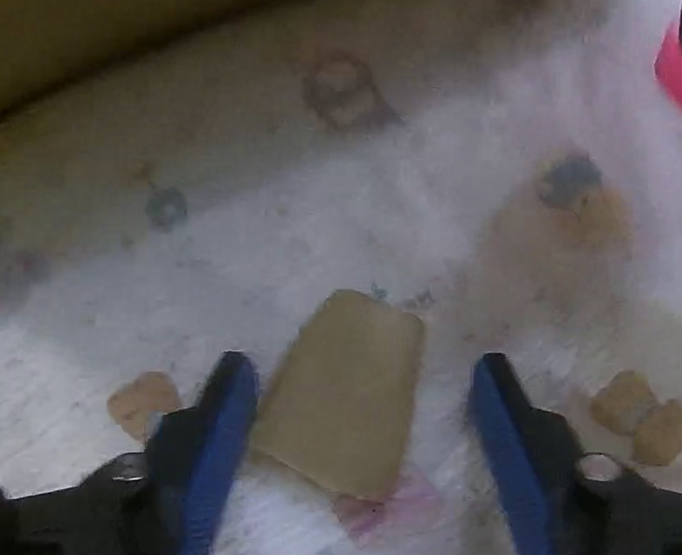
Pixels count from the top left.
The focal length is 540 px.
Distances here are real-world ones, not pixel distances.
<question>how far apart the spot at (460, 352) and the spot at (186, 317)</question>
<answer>6.7 centimetres</answer>
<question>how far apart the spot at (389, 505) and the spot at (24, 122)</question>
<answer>13.8 centimetres</answer>
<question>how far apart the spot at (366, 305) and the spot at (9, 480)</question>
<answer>10.5 centimetres</answer>
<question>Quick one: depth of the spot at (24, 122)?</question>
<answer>12.6 centimetres</answer>
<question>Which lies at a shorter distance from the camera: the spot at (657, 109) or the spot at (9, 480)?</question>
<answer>the spot at (9, 480)</answer>
